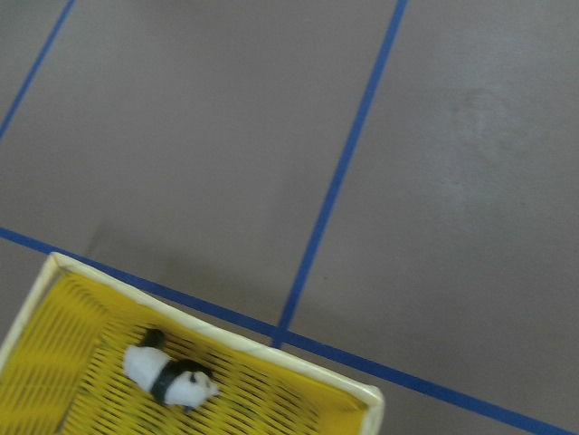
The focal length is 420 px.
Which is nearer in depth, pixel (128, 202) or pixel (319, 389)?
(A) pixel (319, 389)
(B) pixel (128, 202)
A
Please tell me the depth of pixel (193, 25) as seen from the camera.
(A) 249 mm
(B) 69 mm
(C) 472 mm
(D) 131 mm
C
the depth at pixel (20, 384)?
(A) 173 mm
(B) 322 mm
B
